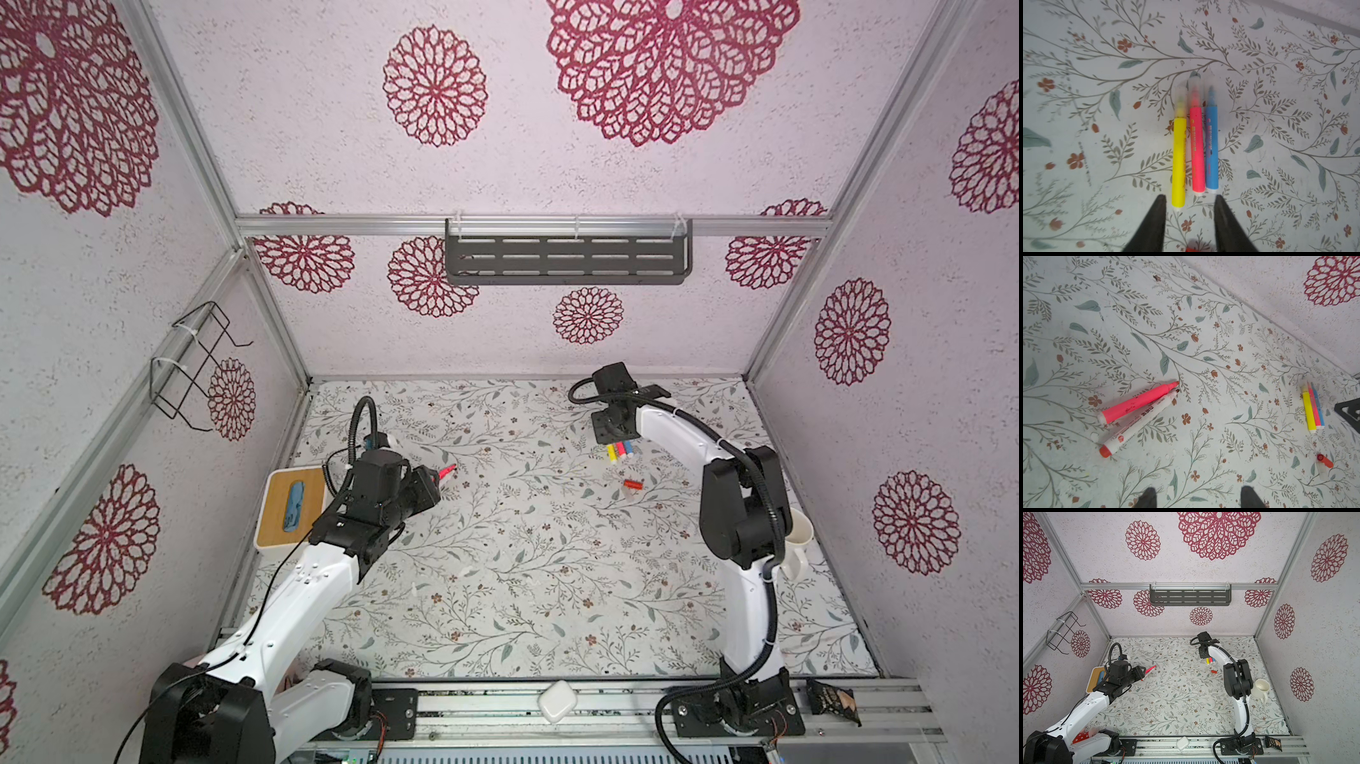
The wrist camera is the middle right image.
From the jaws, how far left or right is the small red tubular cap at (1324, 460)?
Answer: Right: 28.6 centimetres.
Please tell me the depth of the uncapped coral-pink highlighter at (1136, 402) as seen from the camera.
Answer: 24.3 centimetres.
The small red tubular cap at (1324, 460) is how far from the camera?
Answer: 41.3 centimetres.
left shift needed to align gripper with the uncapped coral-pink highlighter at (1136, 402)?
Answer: Yep.
